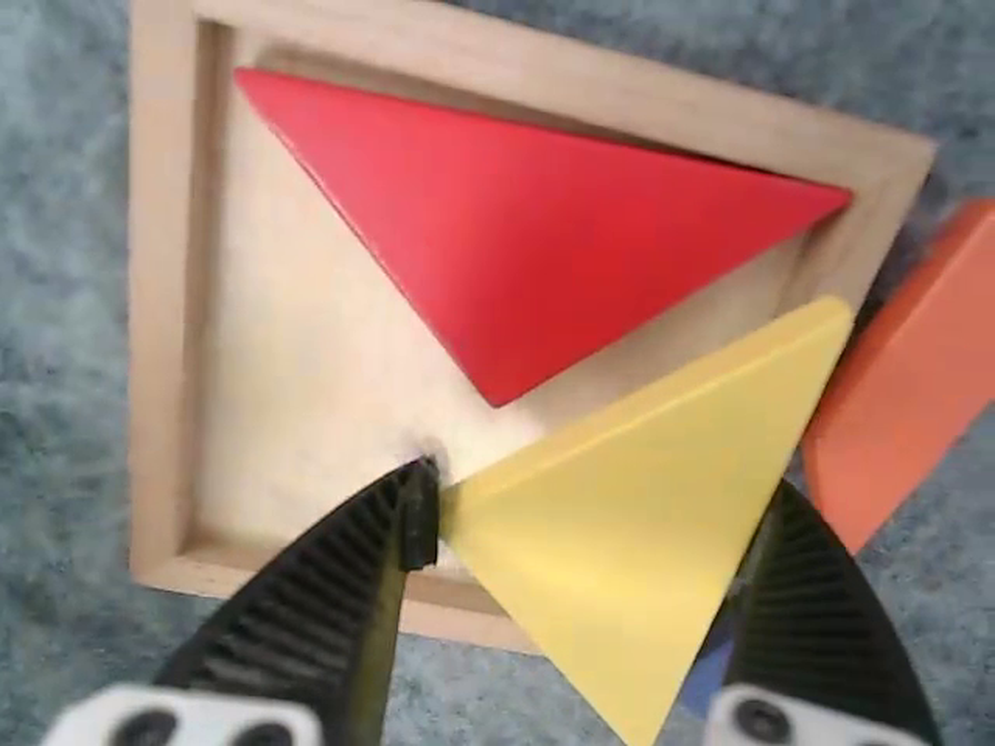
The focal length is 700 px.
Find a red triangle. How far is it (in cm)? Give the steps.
Location: (513, 232)
Endpoints: (488, 402), (543, 127)
Size in the image = sqrt((543 - 488)^2 + (402 - 127)^2) = 280 px
Actual size: about 4.8 cm
Depth = focal length * actual size / size in the image = 700 * 4.8 / 280 = 12.0 cm
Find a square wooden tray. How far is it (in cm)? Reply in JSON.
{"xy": [156, 311], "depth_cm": 12.9}
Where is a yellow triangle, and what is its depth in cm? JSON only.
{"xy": [639, 546], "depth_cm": 11.7}
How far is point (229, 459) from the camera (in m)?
0.15
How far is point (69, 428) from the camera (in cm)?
14.9
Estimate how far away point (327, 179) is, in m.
0.11
